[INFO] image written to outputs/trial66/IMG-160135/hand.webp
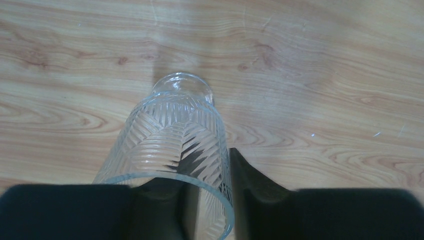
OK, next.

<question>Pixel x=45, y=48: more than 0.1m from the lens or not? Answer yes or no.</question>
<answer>yes</answer>
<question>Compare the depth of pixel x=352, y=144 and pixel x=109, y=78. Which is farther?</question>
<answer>pixel x=352, y=144</answer>
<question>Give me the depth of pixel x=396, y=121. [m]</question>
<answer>0.203</answer>
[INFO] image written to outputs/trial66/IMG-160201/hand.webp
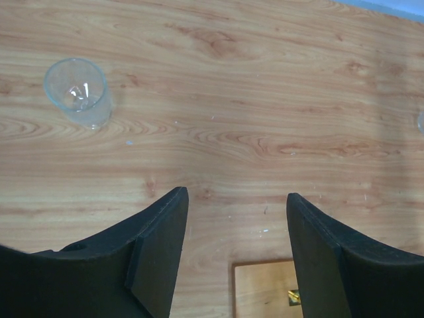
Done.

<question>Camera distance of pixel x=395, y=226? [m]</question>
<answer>0.554</answer>
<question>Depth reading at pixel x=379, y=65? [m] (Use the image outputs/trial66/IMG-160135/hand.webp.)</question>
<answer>0.171</answer>
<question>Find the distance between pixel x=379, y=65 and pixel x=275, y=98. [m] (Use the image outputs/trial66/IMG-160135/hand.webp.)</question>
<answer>0.085</answer>
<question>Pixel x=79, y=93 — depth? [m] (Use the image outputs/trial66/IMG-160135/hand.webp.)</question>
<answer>0.187</answer>
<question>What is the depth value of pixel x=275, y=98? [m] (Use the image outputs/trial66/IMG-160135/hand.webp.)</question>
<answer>0.189</answer>
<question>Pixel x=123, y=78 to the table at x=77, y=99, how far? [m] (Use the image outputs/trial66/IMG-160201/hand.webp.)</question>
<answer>0.083</answer>
